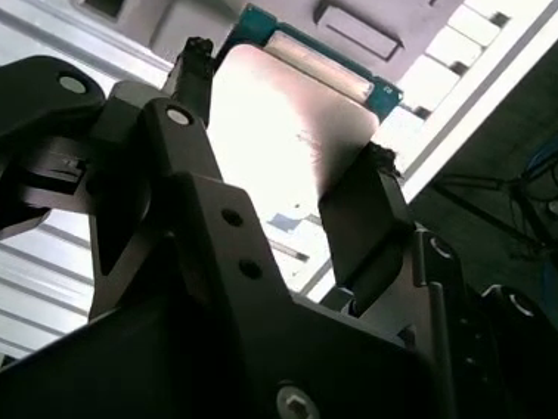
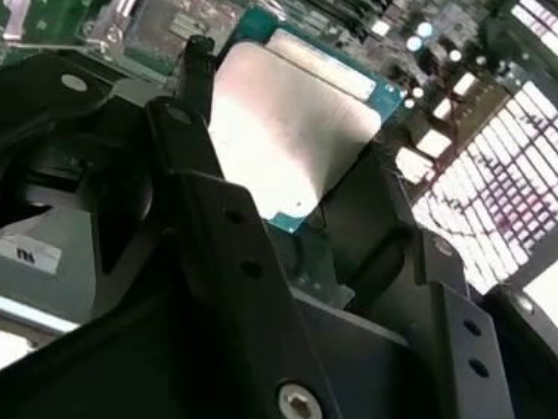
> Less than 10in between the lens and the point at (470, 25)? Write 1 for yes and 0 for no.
0
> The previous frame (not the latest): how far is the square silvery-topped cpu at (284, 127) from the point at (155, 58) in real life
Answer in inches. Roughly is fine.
11in
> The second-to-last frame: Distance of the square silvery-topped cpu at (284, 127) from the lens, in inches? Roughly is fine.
6in
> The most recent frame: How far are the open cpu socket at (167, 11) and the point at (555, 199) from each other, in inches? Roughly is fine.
8in
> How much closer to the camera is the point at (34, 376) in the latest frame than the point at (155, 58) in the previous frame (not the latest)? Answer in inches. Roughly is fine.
13in
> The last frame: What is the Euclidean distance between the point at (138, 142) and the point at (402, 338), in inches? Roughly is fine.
2in
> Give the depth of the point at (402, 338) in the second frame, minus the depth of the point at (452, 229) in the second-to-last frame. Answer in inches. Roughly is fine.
-58in
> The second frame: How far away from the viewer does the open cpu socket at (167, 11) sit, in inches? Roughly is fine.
12in
